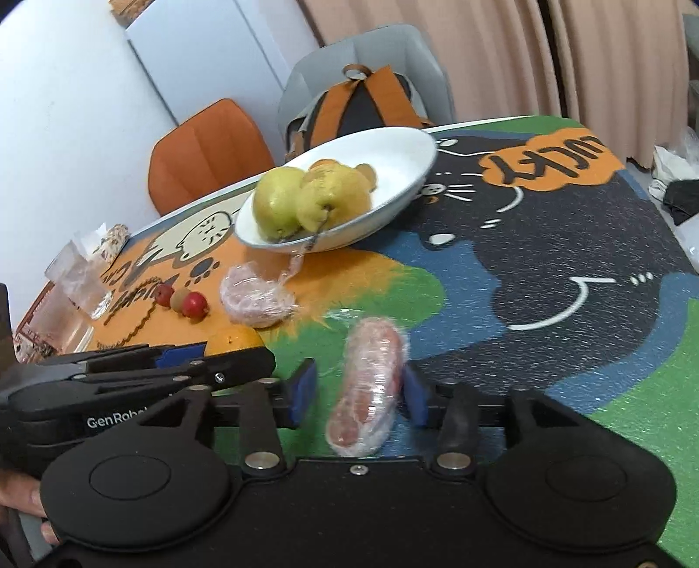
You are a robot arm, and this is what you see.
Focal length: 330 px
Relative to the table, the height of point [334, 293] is 0 mm.
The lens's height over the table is 154 mm.
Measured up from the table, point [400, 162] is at 17 mm.
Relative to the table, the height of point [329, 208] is 54 mm.
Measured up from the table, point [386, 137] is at 33 mm.
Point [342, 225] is 41 mm above the table.
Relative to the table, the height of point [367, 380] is 40 mm.
